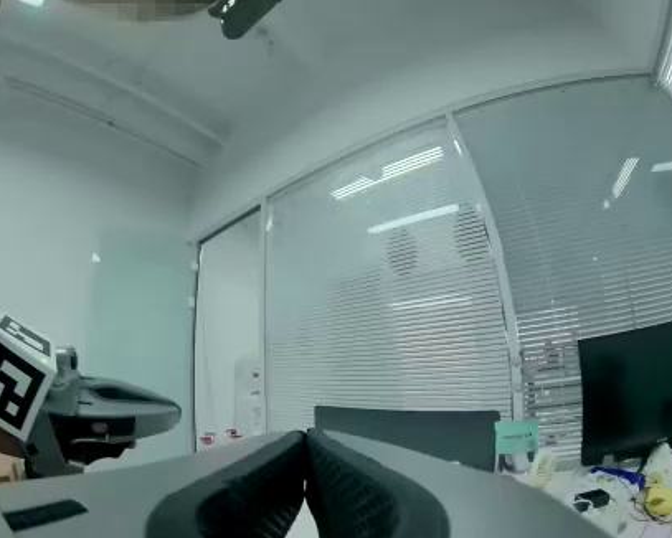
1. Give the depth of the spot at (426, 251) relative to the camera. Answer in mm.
1168
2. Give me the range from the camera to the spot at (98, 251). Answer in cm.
151.0
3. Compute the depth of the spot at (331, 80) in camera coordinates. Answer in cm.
184.2
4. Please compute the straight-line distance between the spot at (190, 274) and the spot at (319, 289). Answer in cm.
151.5
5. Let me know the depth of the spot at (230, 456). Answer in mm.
68
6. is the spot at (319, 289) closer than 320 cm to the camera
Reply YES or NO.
YES
